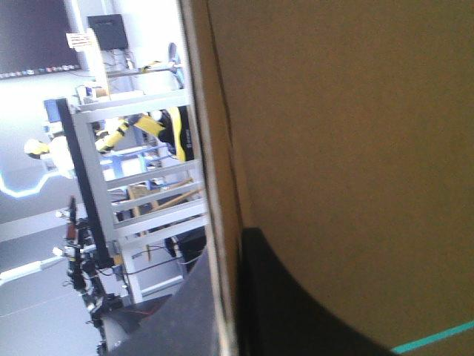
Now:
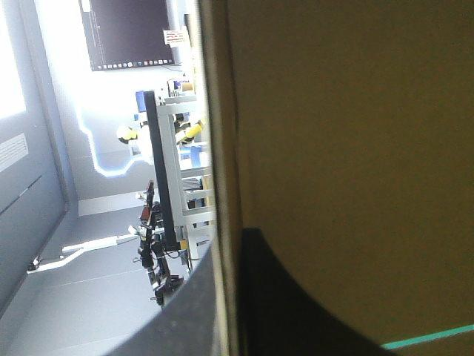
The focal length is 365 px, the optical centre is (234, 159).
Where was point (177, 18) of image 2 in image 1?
[80, 20]
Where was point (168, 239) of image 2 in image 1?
[100, 256]
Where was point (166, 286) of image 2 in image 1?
[103, 307]
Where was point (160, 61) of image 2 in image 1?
[65, 67]
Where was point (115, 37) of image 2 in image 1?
[10, 43]
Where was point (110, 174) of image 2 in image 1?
[20, 195]
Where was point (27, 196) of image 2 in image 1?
out of view
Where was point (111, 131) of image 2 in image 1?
[17, 146]
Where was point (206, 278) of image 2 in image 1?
on the gripper
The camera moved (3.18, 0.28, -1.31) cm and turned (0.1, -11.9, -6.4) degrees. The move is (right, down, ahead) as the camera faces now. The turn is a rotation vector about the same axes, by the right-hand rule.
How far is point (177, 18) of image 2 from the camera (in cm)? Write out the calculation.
In image 1: (80, 20)
Lens distortion: small
Corrected for the turn = (80, 20) rotated by (-0.1, 11.9, 6.4) degrees = (178, 17)
Shift in x = 178 - 177 = 1 px, too small to triangulate
Depth by eye ≈ 553.2 cm
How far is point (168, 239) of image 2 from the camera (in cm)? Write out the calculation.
In image 1: (100, 256)
Lens distortion: small
Corrected for the turn = (100, 256) rotated by (-0.1, 11.9, 6.4) degrees = (172, 241)
Shift in x = 172 - 168 = 4 px, too small to triangulate
Depth by eye ≈ 229.4 cm
